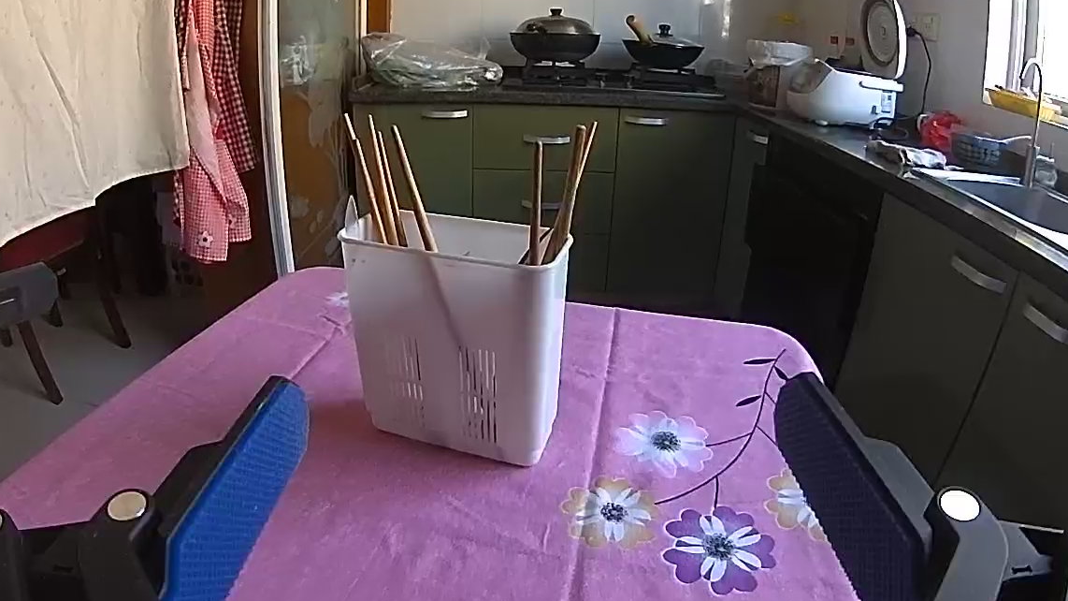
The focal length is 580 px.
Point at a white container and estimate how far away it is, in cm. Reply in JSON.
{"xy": [457, 333], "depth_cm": 34.8}
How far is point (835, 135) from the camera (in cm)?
132.5
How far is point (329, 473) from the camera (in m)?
0.358
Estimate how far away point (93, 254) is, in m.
1.563
